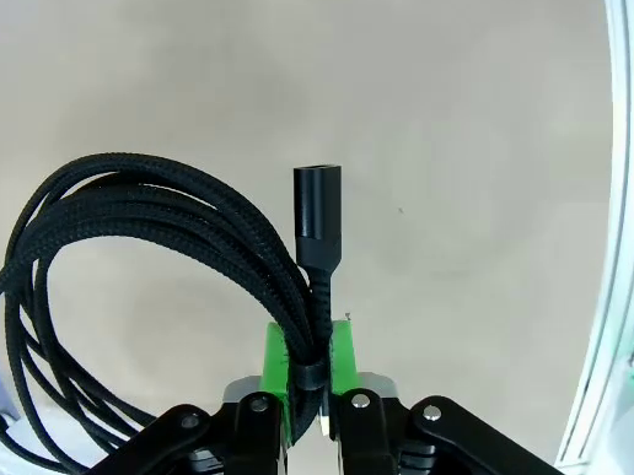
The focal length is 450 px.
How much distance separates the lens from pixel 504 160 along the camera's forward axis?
0.252 meters

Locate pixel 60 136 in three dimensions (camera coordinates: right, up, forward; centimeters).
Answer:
(-19.2, 7.5, 29.0)

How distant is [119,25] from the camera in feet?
0.833

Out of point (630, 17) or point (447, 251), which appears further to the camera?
point (630, 17)

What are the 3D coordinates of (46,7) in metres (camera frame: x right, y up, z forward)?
(-0.200, 0.169, 0.254)

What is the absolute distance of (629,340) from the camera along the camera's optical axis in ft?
1.438

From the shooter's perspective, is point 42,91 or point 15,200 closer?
point 42,91

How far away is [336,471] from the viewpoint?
0.371 meters

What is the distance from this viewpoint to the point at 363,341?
313 mm

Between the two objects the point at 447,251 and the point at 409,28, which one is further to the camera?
the point at 447,251

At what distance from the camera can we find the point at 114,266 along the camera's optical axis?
0.323 meters

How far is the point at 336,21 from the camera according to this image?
23.7 centimetres

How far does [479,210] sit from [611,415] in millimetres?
446

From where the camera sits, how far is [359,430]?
0.093m

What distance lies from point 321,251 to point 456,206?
0.159 metres

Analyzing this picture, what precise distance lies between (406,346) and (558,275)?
0.119 meters

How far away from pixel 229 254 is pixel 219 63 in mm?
174
